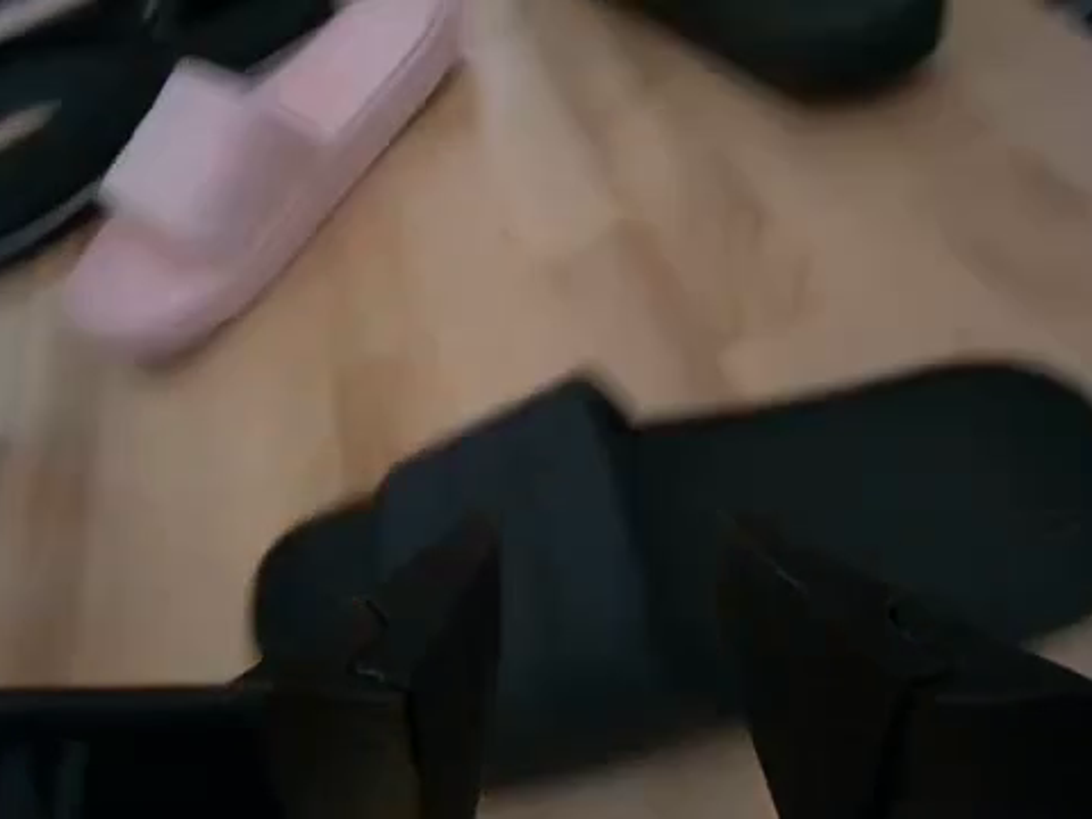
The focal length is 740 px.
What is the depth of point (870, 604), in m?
0.073
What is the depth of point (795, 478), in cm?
21.3
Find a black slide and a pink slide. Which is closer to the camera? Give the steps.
Black slide: pixel (952, 474), depth: about 20.1 cm
Pink slide: pixel (249, 155), depth: about 32.1 cm
Depths: 20.1 < 32.1
Closer to the camera: black slide
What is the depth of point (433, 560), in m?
0.084
